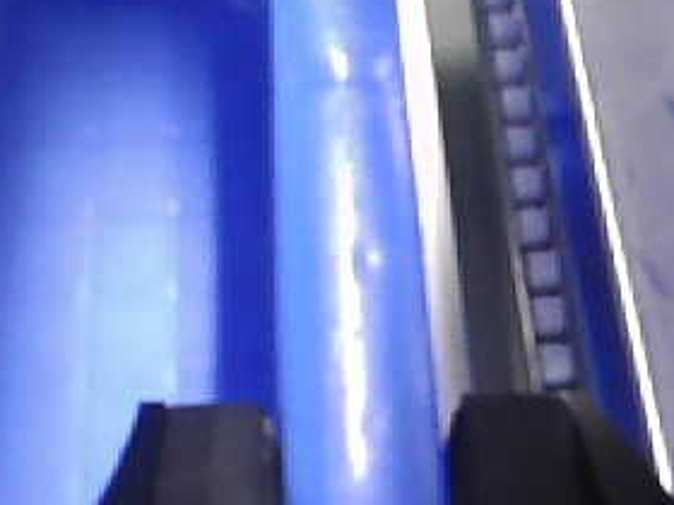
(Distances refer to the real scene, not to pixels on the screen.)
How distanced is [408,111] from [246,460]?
0.065m

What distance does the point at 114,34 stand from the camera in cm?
31.8

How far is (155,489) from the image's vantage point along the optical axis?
0.101m

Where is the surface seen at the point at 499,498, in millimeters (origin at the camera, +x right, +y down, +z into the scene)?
(13, 20, 101)

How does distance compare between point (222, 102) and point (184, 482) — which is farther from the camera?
point (222, 102)

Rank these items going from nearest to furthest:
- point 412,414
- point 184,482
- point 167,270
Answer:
point 184,482 < point 412,414 < point 167,270

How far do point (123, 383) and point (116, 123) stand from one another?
68 mm

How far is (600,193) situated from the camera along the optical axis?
29.5cm

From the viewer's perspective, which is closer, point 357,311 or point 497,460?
point 497,460

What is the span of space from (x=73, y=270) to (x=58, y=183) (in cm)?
2.3

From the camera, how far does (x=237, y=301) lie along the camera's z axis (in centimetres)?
29.9

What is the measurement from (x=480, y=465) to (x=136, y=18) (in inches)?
9.46

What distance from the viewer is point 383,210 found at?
0.149m

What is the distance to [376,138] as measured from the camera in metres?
0.154

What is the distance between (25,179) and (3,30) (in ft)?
0.150

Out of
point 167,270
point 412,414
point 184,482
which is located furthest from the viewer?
point 167,270

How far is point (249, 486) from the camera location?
0.337ft

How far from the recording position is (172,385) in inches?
11.26

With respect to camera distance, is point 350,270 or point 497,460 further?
point 350,270

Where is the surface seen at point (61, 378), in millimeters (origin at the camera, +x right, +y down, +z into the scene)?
(-65, 29, 286)

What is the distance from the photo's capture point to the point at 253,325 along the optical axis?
0.980 feet

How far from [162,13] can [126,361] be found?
0.321ft

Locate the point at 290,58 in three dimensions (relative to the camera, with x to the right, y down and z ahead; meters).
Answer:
(-0.006, -0.026, 0.159)
